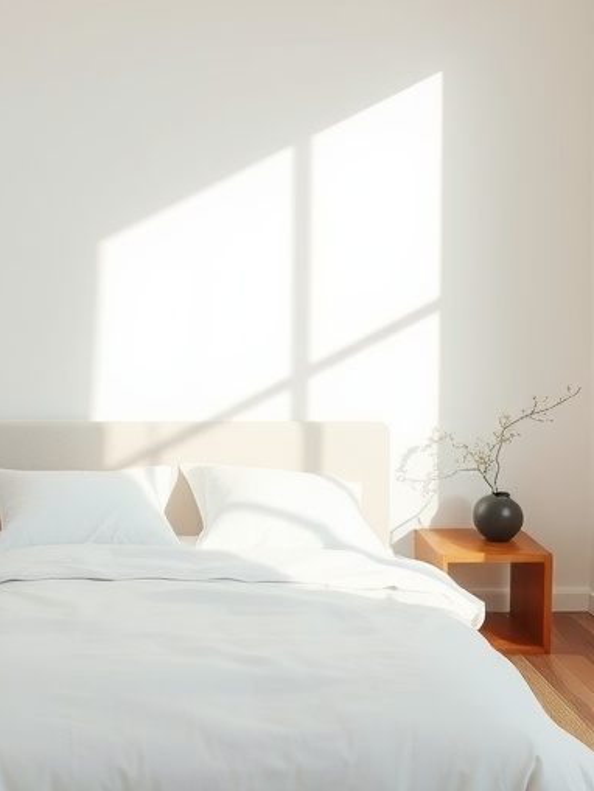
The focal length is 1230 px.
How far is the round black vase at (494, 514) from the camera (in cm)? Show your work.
Edge pixels: (498, 490), (498, 544)
Actual size ≈ 19.5 cm
Size in pixels = 544 − 490 = 54 px
Distance = focal length × actual size / size in pixels = 1230 × 19.5 / 54 = 444.2 cm
